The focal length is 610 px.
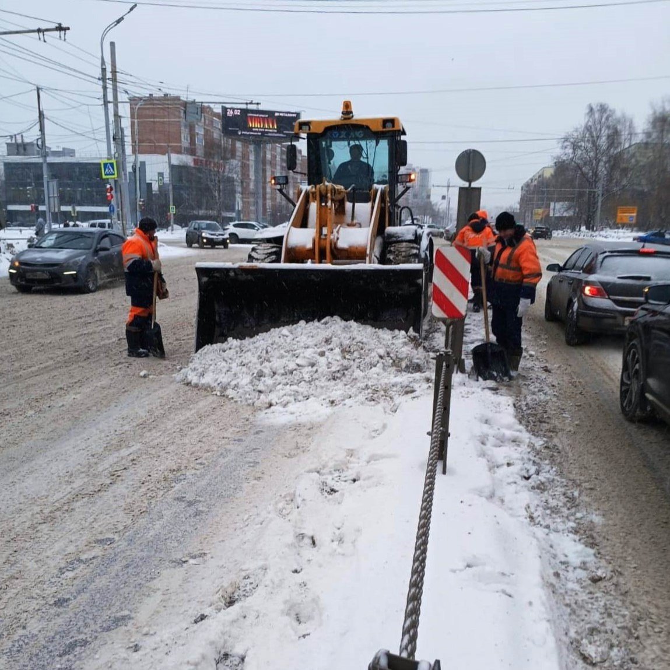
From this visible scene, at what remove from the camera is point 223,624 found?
2.79 m

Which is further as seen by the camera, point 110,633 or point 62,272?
point 62,272

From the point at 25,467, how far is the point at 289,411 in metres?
2.31

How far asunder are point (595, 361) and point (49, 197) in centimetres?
3515

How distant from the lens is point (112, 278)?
51.9 feet

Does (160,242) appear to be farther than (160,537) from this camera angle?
Yes

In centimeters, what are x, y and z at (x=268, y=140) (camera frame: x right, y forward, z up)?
(-763, 7031, 2230)

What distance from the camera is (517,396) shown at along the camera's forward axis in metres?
6.44

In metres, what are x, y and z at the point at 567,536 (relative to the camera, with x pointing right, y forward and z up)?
(1.40, 3.67, -1.21)

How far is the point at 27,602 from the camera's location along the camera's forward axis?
3072 mm

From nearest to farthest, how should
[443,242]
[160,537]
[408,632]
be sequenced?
[408,632] → [160,537] → [443,242]

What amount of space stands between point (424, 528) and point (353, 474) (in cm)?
210

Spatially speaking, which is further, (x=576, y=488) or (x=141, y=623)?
(x=576, y=488)

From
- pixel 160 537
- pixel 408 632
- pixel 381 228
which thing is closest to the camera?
pixel 408 632

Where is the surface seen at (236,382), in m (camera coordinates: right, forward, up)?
(-1.05, 6.55, -0.51)

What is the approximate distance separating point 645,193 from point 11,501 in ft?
261

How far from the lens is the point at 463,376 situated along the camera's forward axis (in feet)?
22.5

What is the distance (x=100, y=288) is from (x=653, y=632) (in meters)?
15.0

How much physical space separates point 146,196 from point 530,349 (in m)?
67.1

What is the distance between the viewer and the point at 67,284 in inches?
563

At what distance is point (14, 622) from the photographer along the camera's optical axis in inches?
115

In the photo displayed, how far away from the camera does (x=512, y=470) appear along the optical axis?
4438mm

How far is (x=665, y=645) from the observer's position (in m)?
2.78
